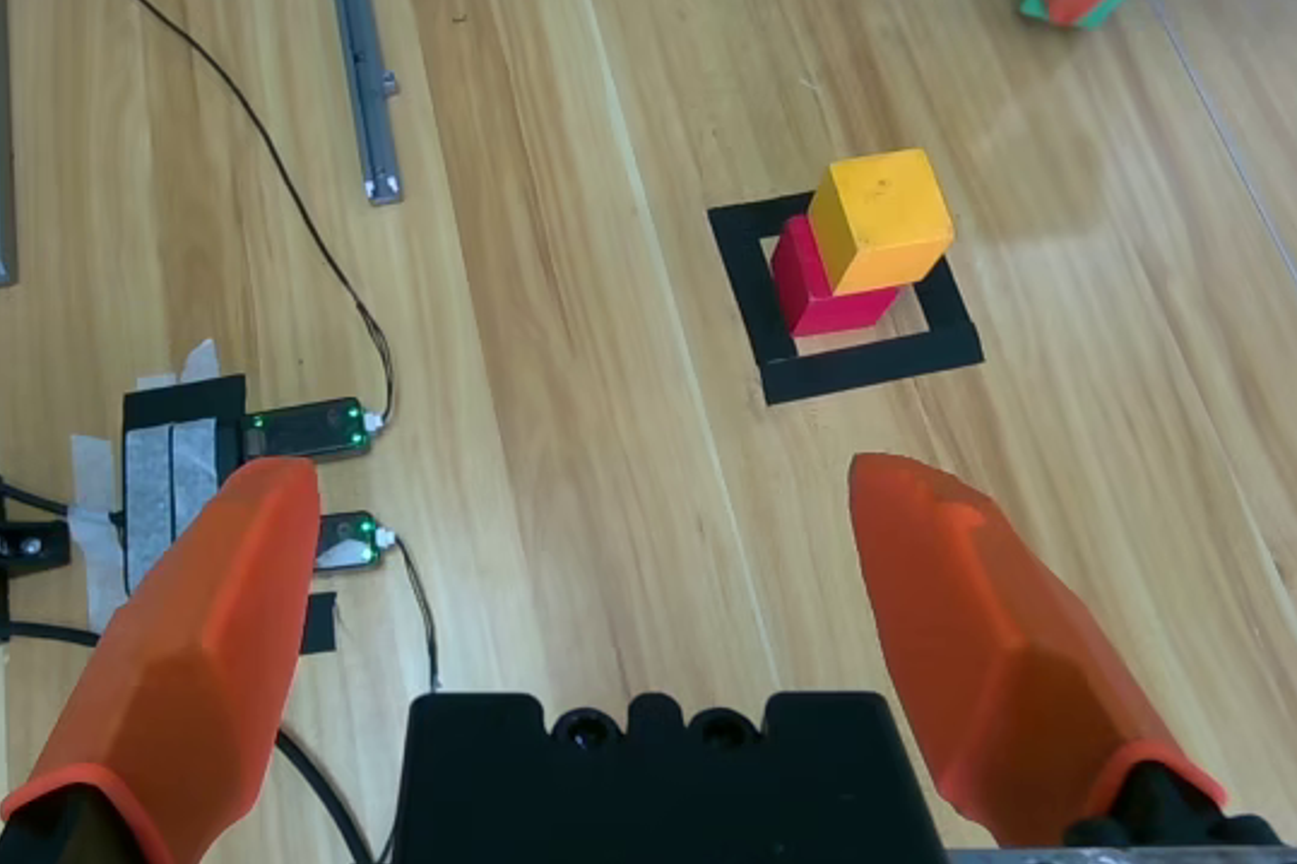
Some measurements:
Query: To slide the small matte yellow cube at <881, 222> toward the centre of the photo, which side of it should you push on, right or left?
A: right B: left
Result: A
Query: For a person standing where the camera is and facing the same way, which hand, left or right, is farther from the small matte yellow cube at <881, 222>?
A: right B: left
Result: B
